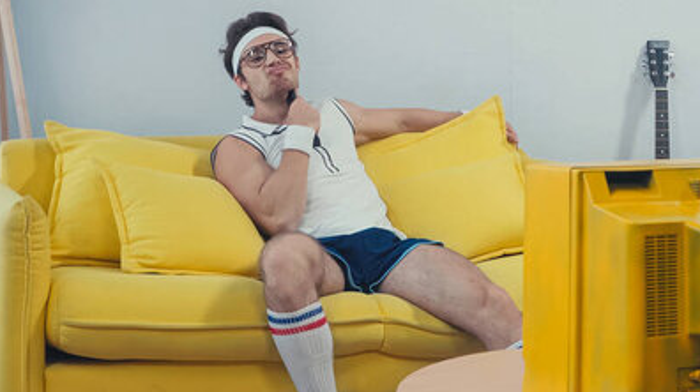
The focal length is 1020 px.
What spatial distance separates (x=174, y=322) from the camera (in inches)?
84.8

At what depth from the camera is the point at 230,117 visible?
3.37 metres

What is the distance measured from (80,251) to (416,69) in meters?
1.36

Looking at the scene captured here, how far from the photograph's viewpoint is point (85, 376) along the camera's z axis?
2.15 metres

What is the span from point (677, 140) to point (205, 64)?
61.9 inches

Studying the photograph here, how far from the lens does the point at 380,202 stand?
268cm

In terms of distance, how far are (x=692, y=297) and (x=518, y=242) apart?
4.93 feet

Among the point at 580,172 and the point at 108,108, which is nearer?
the point at 580,172

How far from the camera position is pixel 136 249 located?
2.36 m

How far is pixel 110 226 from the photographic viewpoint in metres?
2.49

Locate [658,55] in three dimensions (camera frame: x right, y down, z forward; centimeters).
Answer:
(98, -45, 326)

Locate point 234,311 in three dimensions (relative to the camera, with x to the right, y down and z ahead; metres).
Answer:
(-0.25, 0.25, 2.17)

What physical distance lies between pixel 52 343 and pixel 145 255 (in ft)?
1.05

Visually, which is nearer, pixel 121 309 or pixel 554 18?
pixel 121 309

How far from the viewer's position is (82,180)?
8.30 feet

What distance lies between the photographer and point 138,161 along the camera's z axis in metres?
2.63

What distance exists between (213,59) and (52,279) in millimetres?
1339

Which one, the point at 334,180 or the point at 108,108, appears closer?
the point at 334,180

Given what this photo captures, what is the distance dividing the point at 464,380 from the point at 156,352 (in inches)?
35.5

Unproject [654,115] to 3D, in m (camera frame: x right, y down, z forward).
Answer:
(0.99, -0.26, 3.32)

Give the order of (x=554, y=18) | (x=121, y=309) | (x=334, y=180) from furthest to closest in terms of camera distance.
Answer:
1. (x=554, y=18)
2. (x=334, y=180)
3. (x=121, y=309)

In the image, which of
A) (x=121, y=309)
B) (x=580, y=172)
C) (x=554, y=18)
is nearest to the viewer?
(x=580, y=172)

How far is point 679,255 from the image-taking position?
46.0 inches
